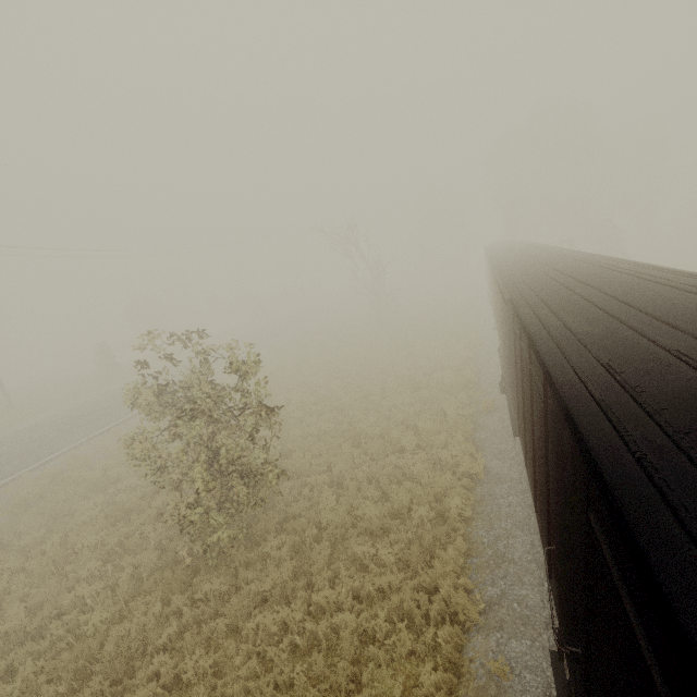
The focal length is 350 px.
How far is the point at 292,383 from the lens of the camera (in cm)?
2020

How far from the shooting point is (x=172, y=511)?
814 cm

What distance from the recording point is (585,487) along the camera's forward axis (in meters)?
2.81

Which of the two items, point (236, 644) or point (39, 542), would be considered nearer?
point (236, 644)

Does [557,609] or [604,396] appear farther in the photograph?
[557,609]

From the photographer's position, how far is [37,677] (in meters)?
6.80

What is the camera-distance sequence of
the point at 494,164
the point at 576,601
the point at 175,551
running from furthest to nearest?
the point at 494,164
the point at 175,551
the point at 576,601

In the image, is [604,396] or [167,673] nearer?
[604,396]

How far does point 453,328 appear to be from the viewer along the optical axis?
88.4 ft

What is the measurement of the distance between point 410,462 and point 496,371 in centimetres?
795

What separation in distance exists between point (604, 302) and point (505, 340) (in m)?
5.99

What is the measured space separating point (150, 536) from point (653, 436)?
11814mm

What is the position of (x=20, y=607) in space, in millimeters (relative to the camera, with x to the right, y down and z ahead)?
(-7810, 6152, 8289)

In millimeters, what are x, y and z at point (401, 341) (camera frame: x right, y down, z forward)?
(3763, -504, 24828)

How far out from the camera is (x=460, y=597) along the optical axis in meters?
6.40

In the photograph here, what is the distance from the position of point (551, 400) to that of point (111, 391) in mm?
29312

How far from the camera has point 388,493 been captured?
1042cm

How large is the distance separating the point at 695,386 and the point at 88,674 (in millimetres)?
10850

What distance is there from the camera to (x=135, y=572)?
29.6 ft

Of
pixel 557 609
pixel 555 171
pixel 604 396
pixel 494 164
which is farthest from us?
pixel 494 164

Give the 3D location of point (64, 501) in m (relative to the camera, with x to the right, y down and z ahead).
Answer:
(-10.46, 5.64, 12.84)
